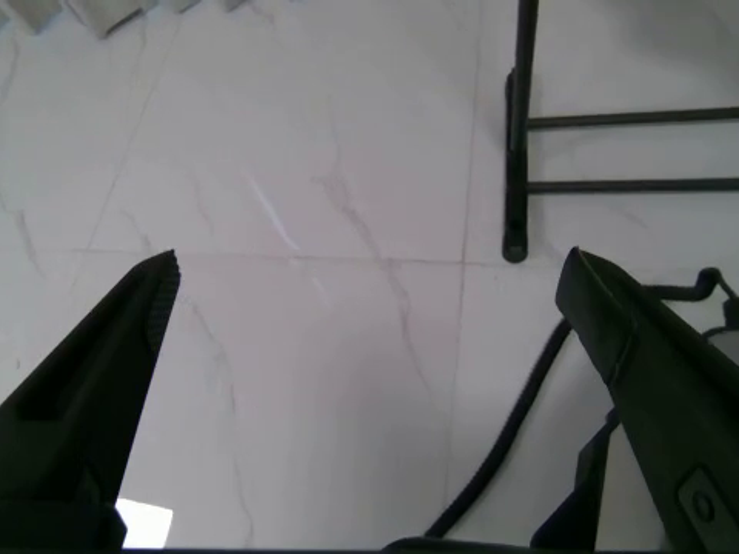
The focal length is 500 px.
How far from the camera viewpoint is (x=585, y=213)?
34.02 inches

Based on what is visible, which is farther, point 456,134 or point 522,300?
point 456,134

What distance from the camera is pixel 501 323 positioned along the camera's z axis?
2.669 ft

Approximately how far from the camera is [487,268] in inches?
33.66

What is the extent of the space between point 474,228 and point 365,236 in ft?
0.632

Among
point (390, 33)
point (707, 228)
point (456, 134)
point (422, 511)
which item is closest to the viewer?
point (422, 511)

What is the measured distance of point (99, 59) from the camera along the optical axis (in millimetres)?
1295

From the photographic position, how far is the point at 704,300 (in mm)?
775

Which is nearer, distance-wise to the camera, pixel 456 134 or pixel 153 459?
pixel 153 459

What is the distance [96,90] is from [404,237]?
936 millimetres

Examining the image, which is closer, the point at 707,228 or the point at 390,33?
the point at 707,228

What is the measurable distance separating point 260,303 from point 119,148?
57.9 cm

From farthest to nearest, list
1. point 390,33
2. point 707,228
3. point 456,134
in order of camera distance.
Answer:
point 390,33, point 456,134, point 707,228

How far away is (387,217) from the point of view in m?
0.930

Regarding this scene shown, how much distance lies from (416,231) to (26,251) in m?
0.858

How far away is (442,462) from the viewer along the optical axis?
74.3 cm

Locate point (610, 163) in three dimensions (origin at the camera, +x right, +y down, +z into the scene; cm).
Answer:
(41.3, -19.5, 89.4)

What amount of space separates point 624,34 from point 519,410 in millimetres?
764

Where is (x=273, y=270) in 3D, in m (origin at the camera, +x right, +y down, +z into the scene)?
(-0.179, -0.012, 0.924)

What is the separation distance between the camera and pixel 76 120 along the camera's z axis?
1.209m

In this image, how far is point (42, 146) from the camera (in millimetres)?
1191

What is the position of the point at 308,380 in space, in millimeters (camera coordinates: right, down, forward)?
(-101, 173, 827)

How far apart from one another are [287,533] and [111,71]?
1200mm
